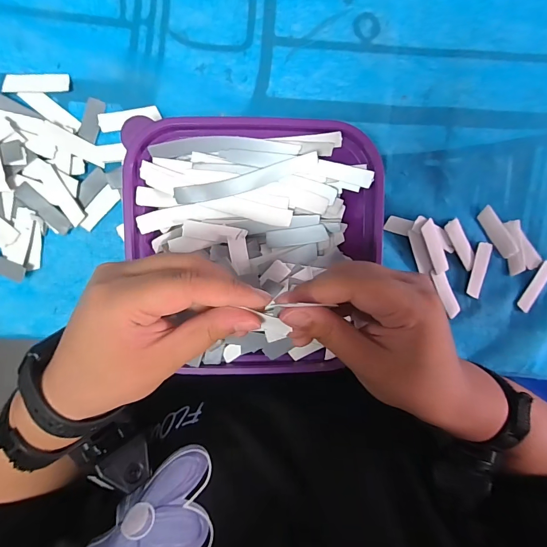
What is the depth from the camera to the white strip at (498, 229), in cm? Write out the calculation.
Edge pixels: (482, 210), (513, 256)
True size parallel to the image plane ≈ 4.7 cm
Apparent size = √((513 − 482)² + (256 − 210)²) = 55 px
Focal length ≈ 350 px
Distance from the camera = focal length × true size ÷ apparent size = 350 × 4.7 ÷ 55 = 29.9 cm
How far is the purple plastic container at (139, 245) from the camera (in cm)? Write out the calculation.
Edge pixels: (125, 245), (383, 245)
True size parallel to the image plane ≈ 20.0 cm
Apparent size = 383 − 125 = 258 px
Distance from the camera = focal length × true size ÷ apparent size = 350 × 20.0 ÷ 258 = 27.1 cm
